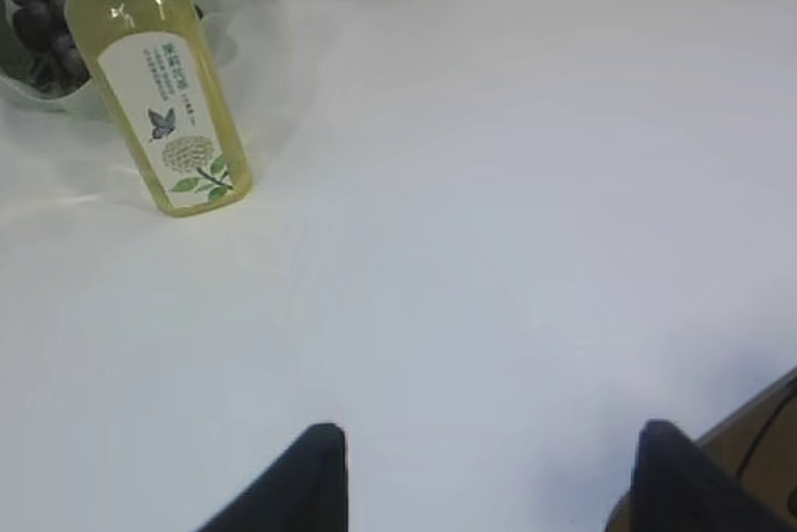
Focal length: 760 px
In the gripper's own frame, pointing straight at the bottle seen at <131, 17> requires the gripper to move up.
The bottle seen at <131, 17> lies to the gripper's left.
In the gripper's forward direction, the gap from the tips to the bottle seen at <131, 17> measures 11.6 inches.
